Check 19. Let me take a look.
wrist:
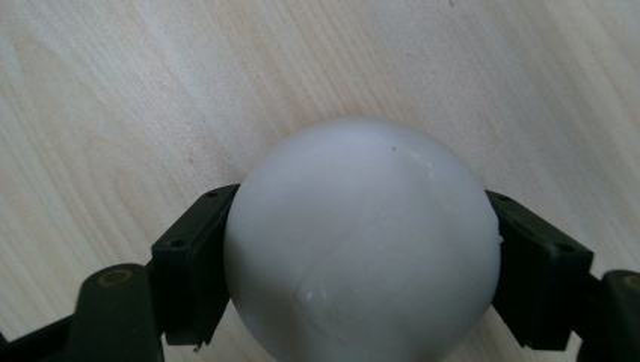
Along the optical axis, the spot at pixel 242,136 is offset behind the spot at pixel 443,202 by 3.5 cm.
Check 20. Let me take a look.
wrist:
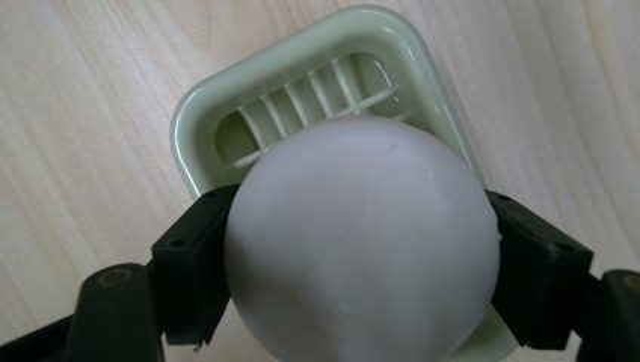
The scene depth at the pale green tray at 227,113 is 10.7 cm.
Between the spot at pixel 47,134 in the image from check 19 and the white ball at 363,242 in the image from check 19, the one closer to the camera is the white ball at 363,242 in the image from check 19.
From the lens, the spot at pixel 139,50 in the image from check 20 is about 12.9 cm away.
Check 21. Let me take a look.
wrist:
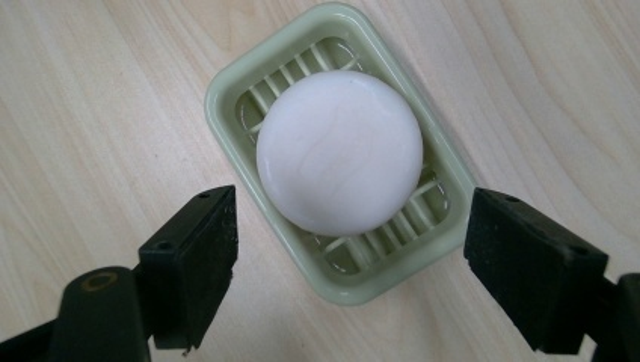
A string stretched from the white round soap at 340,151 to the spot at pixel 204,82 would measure 9.8 cm.
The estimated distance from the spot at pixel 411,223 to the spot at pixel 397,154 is 5.3 cm.
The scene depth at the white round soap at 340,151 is 12.4 cm.
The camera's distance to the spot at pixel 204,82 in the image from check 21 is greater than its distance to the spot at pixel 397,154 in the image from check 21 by 5.5 cm.
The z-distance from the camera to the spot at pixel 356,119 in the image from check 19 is 7.4 cm.
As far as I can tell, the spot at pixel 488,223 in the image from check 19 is 7.2 cm from the camera.
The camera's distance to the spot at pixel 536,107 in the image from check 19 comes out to 9.9 cm.
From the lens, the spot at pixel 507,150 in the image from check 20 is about 12.7 cm away.
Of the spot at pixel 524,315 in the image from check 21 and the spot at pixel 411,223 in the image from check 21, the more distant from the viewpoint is the spot at pixel 411,223 in the image from check 21.
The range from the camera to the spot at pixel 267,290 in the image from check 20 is 7.2 cm.
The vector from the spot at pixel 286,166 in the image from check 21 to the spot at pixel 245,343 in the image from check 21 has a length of 11.4 cm.
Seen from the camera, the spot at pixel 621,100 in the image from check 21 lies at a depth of 15.8 cm.
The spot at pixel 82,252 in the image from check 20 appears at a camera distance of 14.3 cm.
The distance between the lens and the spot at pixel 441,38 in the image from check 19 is 9.7 cm.
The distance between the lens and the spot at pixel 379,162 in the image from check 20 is 6.8 cm.
